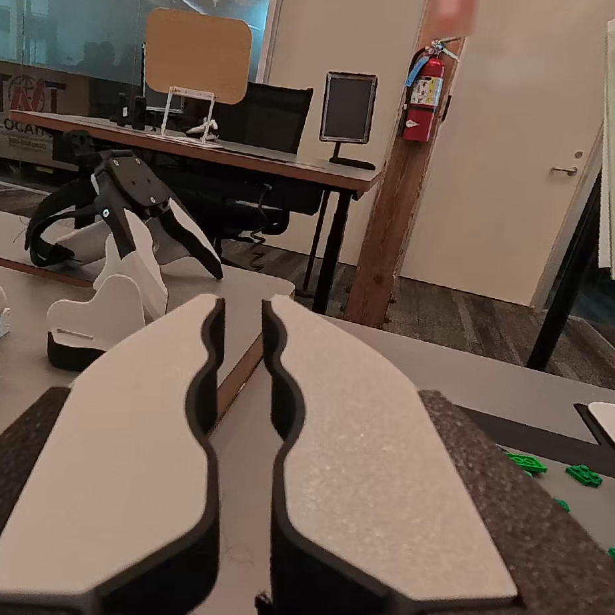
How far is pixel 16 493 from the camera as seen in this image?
6.9 cm

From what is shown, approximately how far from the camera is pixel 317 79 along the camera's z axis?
145.32 inches

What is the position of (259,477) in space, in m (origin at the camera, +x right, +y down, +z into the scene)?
(-0.030, 0.097, 0.295)

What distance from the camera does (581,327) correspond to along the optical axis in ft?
12.02

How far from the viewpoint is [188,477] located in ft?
0.25

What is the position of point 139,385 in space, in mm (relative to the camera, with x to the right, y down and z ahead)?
(-31, 14, 92)

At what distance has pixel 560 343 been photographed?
3.23 m

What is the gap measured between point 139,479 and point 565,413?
1.581 ft

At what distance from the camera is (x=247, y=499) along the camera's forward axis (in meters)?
0.28

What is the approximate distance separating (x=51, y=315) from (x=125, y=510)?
26.9 centimetres

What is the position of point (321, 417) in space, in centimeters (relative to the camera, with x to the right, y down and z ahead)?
(0.1, 1.9, 8.9)

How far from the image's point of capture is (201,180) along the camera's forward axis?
173.6 centimetres

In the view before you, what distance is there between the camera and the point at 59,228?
482 millimetres

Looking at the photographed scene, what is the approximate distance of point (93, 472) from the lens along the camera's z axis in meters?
0.07
